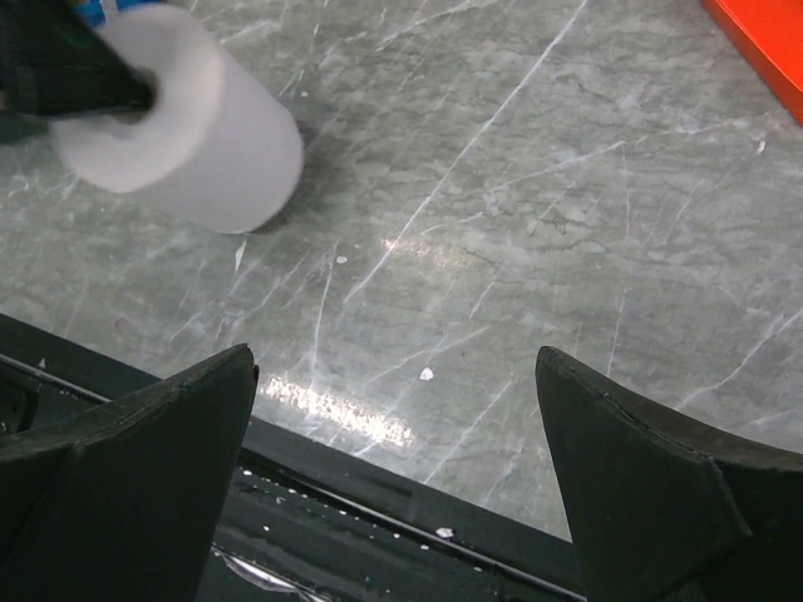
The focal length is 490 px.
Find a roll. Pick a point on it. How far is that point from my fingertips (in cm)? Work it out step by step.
Where the fingertips would meet: pixel (393, 360), depth: about 14.9 cm
Roll: pixel (213, 156), depth: about 28.2 cm
Forward = object depth - fingertip depth = 28.2 - 14.9 = 13.3 cm
Right of the fingertips: about -10.8 cm
Down from the fingertips: about -10.1 cm
Distance = sqrt(forward^2 + right^2 + down^2) = sqrt(13.3^2 + (-10.8)^2 + (-10.1)^2) = 19.9 cm
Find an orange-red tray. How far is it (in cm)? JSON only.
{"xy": [765, 28], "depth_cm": 30.8}
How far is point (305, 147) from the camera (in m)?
0.391
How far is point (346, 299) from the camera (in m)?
0.368
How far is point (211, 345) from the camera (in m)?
0.391
